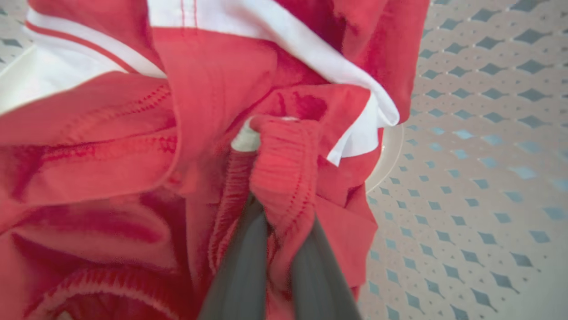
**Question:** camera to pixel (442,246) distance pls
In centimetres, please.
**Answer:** Looks like 11.8 cm.

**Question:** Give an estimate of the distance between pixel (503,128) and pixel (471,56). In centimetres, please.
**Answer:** Close to 3.8 cm.

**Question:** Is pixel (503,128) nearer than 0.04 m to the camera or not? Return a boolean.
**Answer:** false

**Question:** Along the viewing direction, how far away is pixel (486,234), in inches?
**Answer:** Estimated at 4.2 in.

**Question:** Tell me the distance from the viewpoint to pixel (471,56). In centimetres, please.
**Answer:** It's about 9.8 cm away.

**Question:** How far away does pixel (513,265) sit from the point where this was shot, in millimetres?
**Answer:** It's 94 mm away.

